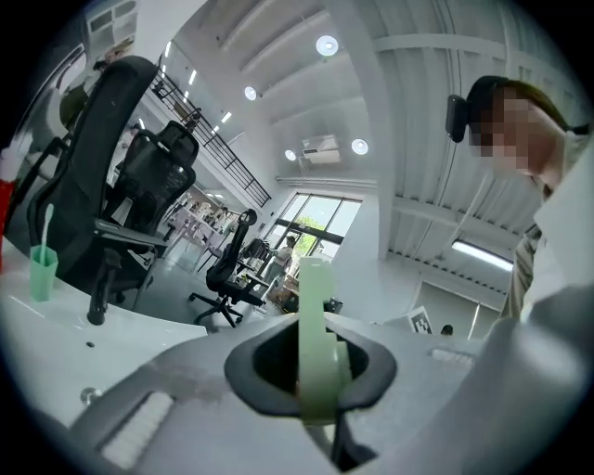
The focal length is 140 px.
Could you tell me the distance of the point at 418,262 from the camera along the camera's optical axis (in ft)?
9.233

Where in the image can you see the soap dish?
(314, 325)

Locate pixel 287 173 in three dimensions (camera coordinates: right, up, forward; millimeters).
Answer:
(-681, 3510, 6745)

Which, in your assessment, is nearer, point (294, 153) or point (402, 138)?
point (402, 138)

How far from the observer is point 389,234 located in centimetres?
229.3

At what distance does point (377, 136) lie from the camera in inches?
41.85

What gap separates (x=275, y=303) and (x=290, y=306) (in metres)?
0.437

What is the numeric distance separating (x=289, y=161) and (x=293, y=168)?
39.4 cm

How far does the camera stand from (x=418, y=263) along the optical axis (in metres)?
2.791

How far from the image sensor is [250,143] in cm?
510.1

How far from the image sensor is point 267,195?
6.681 m

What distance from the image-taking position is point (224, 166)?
4897 mm

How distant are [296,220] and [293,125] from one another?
393.9 cm

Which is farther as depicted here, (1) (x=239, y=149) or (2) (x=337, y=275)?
(1) (x=239, y=149)

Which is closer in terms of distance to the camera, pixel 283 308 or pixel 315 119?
pixel 283 308

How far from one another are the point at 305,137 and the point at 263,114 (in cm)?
220.1

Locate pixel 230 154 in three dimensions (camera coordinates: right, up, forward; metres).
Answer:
(-2.860, 3.566, 4.856)

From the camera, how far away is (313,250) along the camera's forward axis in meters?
4.635
